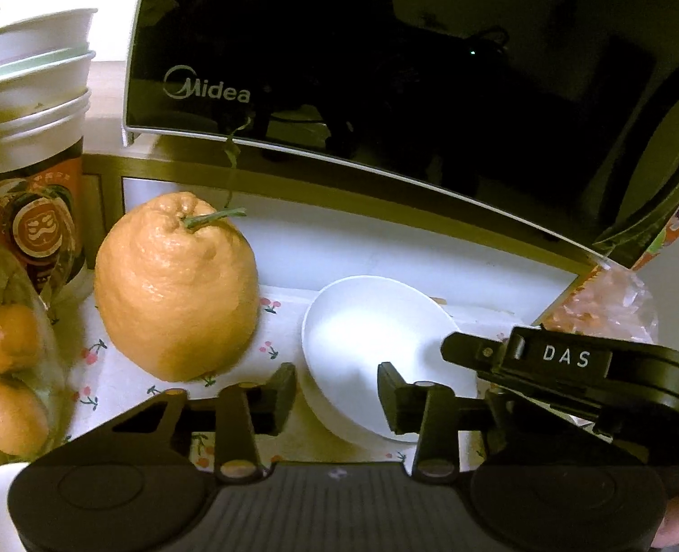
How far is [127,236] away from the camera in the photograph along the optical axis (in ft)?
0.43

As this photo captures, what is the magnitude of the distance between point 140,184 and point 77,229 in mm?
56

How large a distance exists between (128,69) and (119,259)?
8.8cm

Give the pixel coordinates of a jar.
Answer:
[36,224]

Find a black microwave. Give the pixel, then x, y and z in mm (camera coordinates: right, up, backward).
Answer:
(384,98), at (21, 81, -138)

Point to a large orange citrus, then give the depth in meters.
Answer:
(176, 288), 0.133 meters

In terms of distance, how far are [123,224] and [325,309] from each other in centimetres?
12.0

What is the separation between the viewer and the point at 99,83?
0.25 metres

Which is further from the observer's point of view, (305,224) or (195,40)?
(305,224)

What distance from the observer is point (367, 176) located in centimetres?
23.9

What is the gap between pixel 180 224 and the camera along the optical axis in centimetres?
13.5

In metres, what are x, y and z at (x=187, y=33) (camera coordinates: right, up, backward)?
(-0.062, 0.101, -0.101)

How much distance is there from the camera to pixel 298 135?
14.7 cm

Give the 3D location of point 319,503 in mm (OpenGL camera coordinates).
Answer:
(-3, -39, -48)

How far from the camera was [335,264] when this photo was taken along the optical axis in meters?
0.27

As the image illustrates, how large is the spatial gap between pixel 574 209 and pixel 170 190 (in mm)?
284

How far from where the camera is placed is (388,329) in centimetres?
22.3

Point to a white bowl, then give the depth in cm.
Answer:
(366, 333), 21.9 cm

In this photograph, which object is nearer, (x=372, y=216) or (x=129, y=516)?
(x=129, y=516)

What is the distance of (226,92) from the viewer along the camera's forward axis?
0.12 metres
